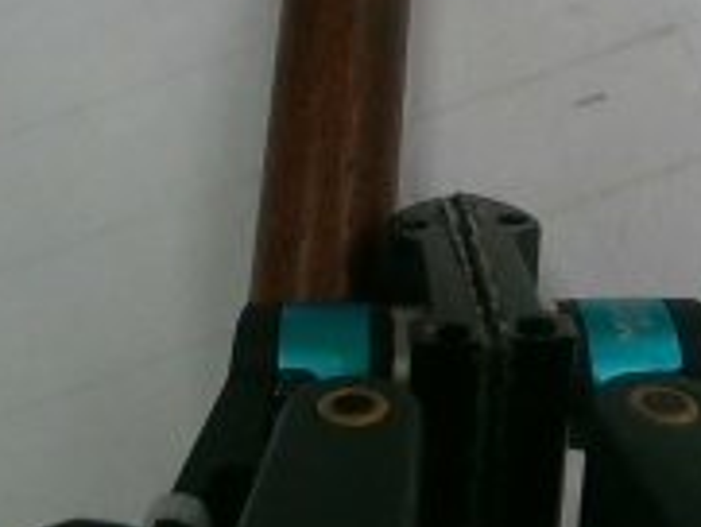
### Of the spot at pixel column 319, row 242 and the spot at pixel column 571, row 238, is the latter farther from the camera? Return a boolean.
true

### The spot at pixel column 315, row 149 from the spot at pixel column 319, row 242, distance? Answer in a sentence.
The spot at pixel column 319, row 242 lies at a distance from the spot at pixel column 315, row 149 of about 1 cm.

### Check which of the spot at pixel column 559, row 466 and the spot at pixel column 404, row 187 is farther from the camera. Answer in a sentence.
As for the spot at pixel column 559, row 466 and the spot at pixel column 404, row 187, the farther away is the spot at pixel column 404, row 187.

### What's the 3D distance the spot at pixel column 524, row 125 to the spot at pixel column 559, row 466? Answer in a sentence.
The segment joining the spot at pixel column 524, row 125 and the spot at pixel column 559, row 466 has a length of 6 cm.

